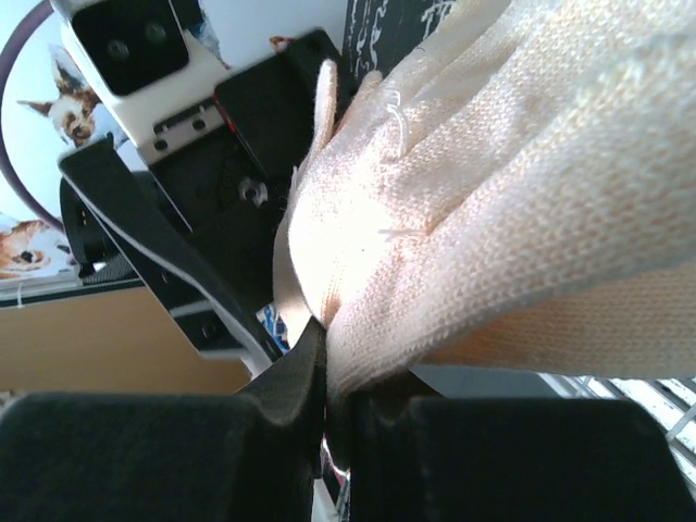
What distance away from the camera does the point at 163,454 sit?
30 millimetres

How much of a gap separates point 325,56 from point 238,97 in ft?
0.149

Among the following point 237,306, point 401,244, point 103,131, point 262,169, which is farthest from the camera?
point 103,131

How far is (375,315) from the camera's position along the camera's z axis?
0.289 feet

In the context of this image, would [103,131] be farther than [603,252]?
Yes

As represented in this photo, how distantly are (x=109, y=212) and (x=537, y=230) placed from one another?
0.510ft

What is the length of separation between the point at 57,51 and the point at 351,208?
2.173 feet

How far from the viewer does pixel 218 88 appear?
196 mm

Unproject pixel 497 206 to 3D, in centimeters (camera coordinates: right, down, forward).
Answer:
(2.5, -1.0, 7.2)

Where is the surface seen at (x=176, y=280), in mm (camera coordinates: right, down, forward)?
(-74, 6, 184)

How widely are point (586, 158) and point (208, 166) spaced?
0.177 m

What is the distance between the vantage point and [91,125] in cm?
63.5

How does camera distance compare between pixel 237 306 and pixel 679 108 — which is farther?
pixel 237 306

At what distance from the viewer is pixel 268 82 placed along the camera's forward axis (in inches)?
8.05

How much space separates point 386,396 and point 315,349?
3.1cm

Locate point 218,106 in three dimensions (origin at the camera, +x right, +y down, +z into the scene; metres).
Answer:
(-0.062, -0.075, 0.200)

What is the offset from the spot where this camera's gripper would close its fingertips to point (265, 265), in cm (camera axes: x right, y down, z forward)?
(-3.8, -1.9, 5.8)

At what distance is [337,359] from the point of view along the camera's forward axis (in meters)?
0.092

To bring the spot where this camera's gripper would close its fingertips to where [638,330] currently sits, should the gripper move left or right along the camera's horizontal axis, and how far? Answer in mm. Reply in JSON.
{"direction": "right", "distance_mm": 66}

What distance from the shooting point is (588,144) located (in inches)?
2.57

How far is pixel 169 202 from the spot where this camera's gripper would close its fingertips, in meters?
0.108

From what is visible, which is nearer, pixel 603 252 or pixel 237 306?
pixel 603 252

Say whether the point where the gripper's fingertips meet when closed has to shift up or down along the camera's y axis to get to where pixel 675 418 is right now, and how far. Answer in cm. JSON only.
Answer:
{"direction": "down", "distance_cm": 9.3}

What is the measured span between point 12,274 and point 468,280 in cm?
89.9

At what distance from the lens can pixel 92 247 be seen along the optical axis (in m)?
0.249

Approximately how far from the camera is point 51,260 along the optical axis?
74.7 centimetres

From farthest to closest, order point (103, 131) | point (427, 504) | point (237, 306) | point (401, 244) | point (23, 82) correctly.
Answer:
1. point (103, 131)
2. point (23, 82)
3. point (237, 306)
4. point (401, 244)
5. point (427, 504)
